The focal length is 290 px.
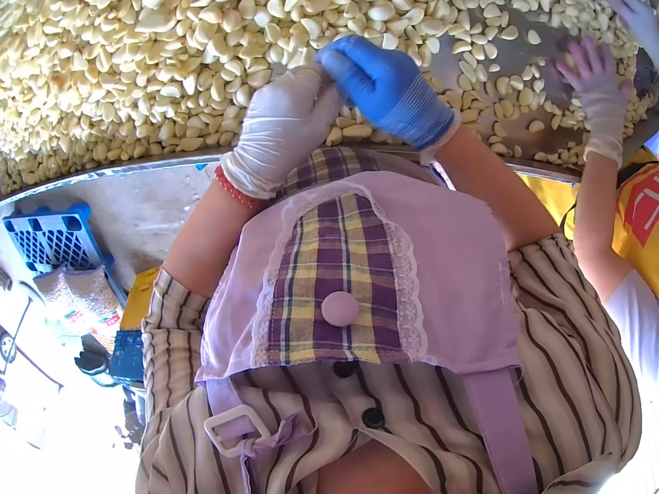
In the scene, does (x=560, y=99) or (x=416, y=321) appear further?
(x=560, y=99)

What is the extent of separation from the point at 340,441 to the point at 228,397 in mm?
67

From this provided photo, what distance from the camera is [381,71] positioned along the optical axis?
0.20m

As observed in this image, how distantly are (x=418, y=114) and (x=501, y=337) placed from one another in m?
0.19

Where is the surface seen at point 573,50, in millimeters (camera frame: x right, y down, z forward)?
(393, -334, 257)

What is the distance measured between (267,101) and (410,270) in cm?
17.7

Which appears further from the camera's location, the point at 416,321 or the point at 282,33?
the point at 282,33

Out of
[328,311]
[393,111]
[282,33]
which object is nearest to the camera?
[328,311]

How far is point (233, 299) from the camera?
0.524 feet

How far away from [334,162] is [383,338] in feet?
0.67

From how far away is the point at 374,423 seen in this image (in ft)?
0.42

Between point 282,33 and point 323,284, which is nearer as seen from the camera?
point 323,284

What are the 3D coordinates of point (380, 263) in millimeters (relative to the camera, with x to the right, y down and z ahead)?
(30, 10, 168)

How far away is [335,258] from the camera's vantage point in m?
0.17

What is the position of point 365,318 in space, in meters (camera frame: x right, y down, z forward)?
(0.018, 0.037, 0.146)

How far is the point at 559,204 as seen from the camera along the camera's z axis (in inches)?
19.27

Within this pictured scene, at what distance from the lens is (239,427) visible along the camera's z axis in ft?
0.44

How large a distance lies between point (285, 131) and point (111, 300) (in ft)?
9.00

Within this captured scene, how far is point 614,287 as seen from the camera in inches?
10.27

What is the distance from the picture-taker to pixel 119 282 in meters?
2.12

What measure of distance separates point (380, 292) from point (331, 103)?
6.64 inches

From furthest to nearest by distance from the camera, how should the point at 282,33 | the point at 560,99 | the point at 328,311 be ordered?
the point at 560,99 > the point at 282,33 > the point at 328,311

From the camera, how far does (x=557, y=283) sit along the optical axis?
0.20 meters
